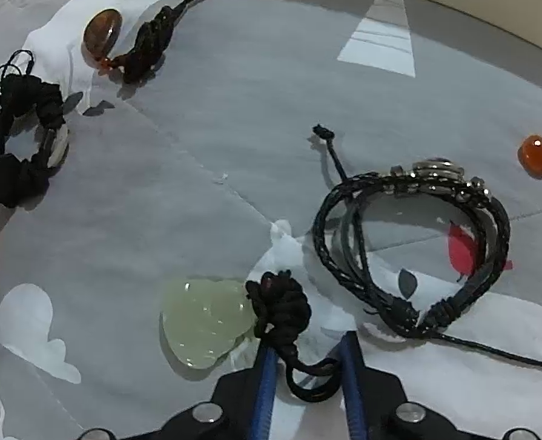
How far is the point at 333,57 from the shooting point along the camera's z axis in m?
0.155

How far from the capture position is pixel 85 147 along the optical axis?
0.157m

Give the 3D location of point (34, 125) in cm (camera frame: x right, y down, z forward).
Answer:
(-12.7, -5.2, 16.7)

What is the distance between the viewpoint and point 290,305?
117mm

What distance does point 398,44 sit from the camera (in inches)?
6.07

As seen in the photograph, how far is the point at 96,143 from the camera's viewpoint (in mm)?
157

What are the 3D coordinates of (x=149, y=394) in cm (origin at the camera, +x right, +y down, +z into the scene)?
(-4.7, 6.5, 12.5)

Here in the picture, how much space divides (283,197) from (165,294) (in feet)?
0.188

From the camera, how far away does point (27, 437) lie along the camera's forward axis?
124 millimetres

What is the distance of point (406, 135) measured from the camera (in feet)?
0.464

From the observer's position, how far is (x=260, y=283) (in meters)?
0.124

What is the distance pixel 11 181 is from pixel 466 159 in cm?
20.2

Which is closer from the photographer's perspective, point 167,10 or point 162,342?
point 162,342

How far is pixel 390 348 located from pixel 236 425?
0.067 meters

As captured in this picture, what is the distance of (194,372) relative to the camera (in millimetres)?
125

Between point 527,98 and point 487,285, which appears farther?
point 527,98

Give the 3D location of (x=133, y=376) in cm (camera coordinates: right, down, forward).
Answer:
(-5.4, 5.8, 12.7)

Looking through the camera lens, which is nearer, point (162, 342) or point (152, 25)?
point (162, 342)

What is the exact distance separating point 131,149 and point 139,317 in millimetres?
71

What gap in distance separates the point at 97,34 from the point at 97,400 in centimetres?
18.0

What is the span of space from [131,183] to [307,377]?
0.340 feet
